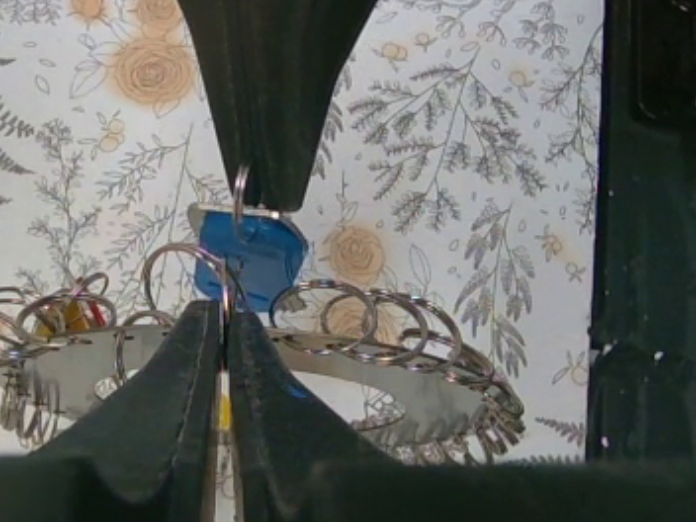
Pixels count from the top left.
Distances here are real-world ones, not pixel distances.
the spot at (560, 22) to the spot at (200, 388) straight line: 404 millimeters
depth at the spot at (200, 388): 99 millimeters
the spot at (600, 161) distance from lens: 420 millimeters
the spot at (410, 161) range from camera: 399 millimeters
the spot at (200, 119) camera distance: 386 millimeters
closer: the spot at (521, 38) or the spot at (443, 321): the spot at (443, 321)
